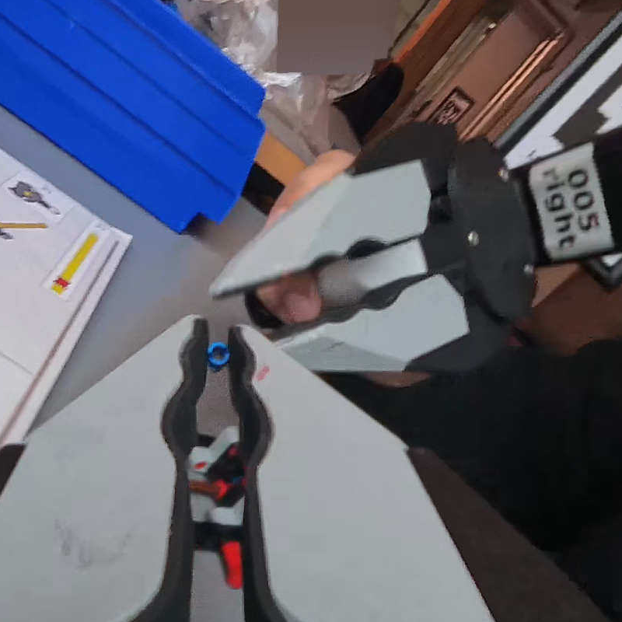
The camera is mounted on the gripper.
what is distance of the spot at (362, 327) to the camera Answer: 8.0 inches
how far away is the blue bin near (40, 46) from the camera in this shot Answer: 15.9 inches
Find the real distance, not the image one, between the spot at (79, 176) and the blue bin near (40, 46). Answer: 3.2 inches
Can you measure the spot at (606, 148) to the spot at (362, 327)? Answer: 4.6 inches
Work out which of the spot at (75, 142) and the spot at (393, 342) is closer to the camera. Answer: the spot at (393, 342)
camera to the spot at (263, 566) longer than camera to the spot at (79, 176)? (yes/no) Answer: no
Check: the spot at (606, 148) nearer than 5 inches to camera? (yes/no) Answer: no
